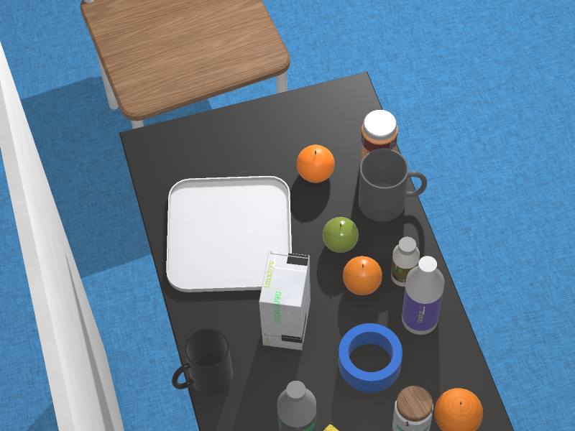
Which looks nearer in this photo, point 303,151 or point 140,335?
point 303,151

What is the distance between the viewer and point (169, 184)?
2393mm

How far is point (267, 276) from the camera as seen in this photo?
209.8 centimetres

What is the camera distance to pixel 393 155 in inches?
90.35

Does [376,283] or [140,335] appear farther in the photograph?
[140,335]

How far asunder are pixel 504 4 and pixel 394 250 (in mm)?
1798

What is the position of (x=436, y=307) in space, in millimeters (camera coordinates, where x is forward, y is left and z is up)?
(2145, -252, -155)

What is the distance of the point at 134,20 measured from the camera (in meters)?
3.208

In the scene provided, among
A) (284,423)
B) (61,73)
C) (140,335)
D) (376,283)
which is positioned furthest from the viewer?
(61,73)

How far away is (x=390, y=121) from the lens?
7.533ft

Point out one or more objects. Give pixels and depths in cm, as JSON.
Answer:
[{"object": "box", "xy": [285, 299], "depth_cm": 207.4}]

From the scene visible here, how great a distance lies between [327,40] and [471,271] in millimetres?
866

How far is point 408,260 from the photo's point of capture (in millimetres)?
2196

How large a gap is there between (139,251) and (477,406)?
1503 mm

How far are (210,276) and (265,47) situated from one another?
3.344 ft

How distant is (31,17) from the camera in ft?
12.539

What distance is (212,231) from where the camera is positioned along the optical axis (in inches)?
91.89

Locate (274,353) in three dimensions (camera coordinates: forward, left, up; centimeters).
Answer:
(220.5, 2.2, -24.1)
